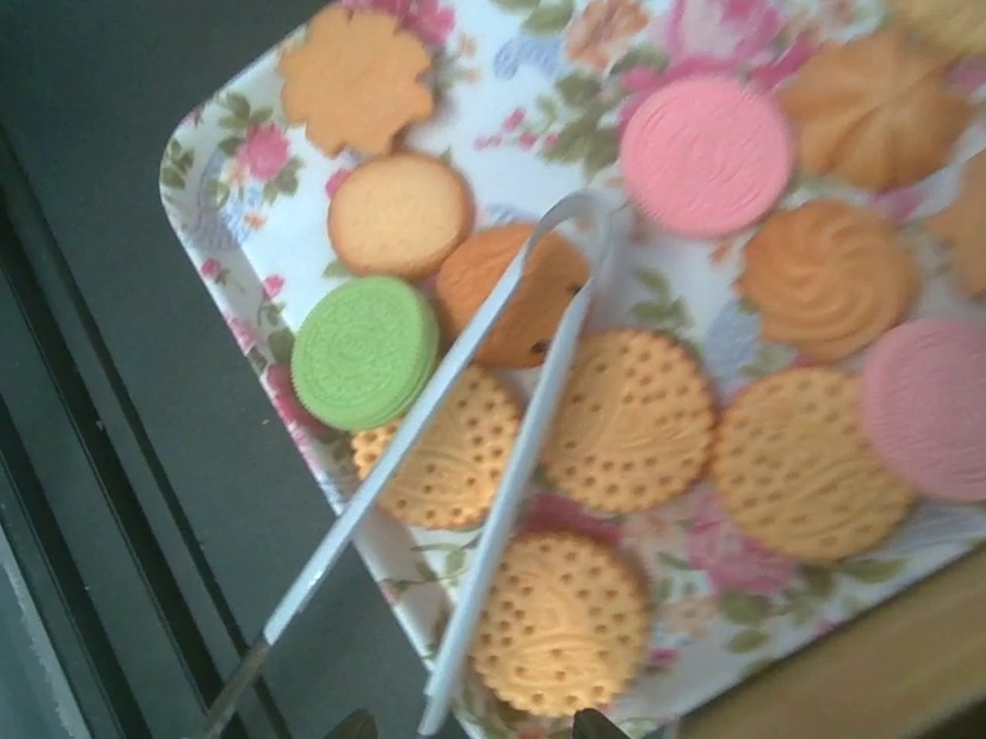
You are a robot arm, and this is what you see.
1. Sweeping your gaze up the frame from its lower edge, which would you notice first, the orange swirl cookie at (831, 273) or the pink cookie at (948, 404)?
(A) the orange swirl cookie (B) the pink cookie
(B) the pink cookie
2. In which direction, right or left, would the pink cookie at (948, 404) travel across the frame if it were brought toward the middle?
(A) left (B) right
(A) left
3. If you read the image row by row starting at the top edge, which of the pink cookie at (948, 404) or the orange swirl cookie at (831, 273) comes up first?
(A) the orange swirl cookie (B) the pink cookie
(A) the orange swirl cookie
